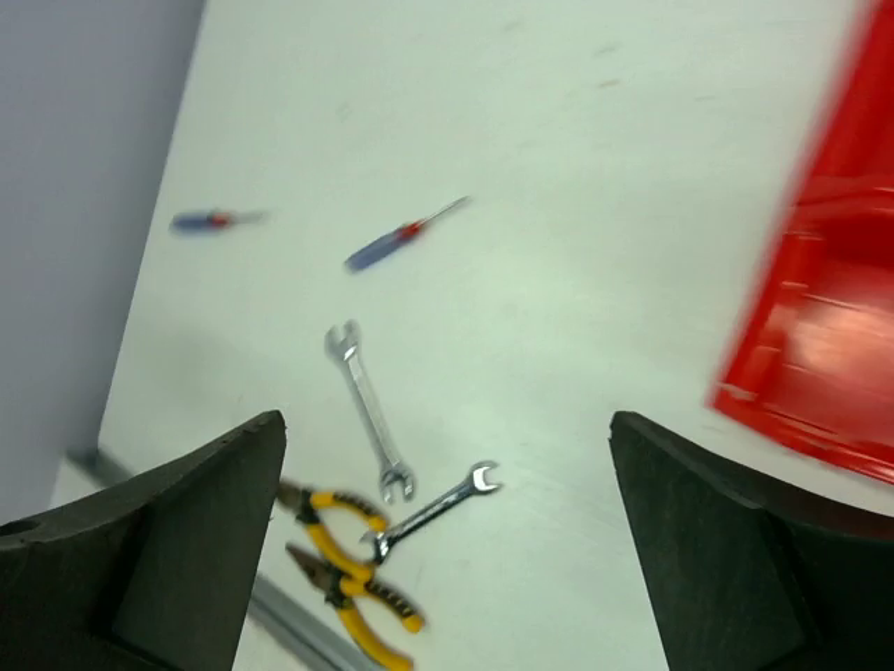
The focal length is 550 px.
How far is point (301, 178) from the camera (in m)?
0.563
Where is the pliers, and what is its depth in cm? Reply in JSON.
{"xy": [340, 576], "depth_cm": 46.9}
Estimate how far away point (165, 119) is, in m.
0.706
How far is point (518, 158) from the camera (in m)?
0.430
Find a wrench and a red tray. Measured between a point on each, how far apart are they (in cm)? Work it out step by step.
Wrench: at (342, 350), depth: about 50.6 cm
Red tray: at (808, 378), depth: about 31.0 cm
Difference across the image: about 30.4 cm
Depth difference = 50.6 - 31.0 = 19.6 cm
Distance = sqrt(difference across the image^2 + depth difference^2) = sqrt(30.4^2 + 19.6^2) = 36.2 cm
